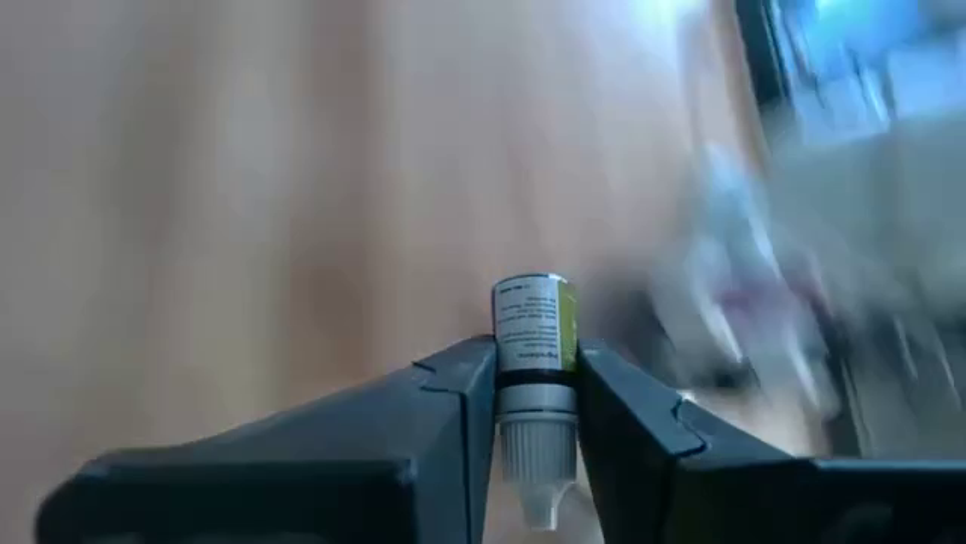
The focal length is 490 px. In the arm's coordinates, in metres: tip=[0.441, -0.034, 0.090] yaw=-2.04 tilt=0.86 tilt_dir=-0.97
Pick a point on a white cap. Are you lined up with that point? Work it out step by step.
White cap: at (532, 396)
Spot straight below the gripper: (393, 404)
Error right in the image ≈ -0.008 m (measured parallel to the ground, though from here the point appears right of the landing spot)
Error up in the image ≈ -0.010 m
Image right, in the arm's axes = (cos(yaw), sin(yaw)) = (cos(-2.04), sin(-2.04)) = (-0.452, -0.892)
Image up, in the arm's axes = (-sin(yaw), cos(yaw)) = (0.892, -0.452)
Move = error right × image right + error up × image up = -0.008 × (-0.452, -0.892) + (-0.010) × (0.892, -0.452) = (-0.005, 0.012) m
Goal = tip + move = (0.441, -0.034) + (-0.005, 0.012) = (0.436, -0.022) m
Length of the move = √((-0.005)² + 0.012²) = 0.013 m
Lined up (within 0.02 m)? 0.013 < 0.02, so yes
